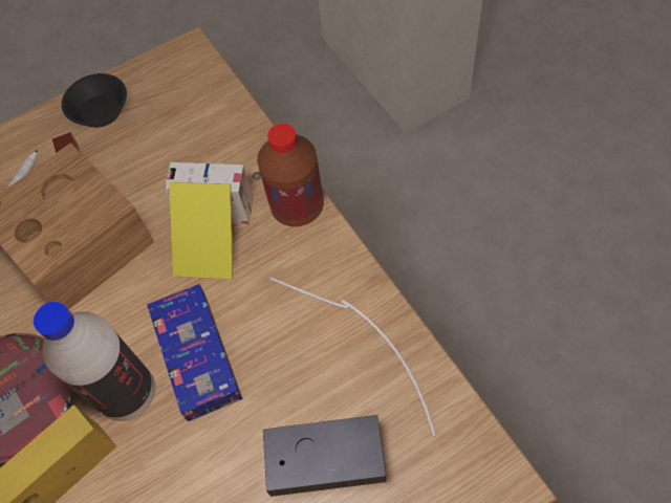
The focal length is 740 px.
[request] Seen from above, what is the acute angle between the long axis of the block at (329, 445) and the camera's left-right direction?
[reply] 6°
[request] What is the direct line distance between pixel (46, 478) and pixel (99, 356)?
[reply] 5.5 inches
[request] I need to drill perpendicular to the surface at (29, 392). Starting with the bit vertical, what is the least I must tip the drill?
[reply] 0°
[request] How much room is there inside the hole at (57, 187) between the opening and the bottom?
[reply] 0.4 inches
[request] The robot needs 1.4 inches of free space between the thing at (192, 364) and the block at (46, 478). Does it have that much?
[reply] Yes
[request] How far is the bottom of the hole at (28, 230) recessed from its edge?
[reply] 1.1 inches
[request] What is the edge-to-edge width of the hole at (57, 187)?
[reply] 1.5 inches
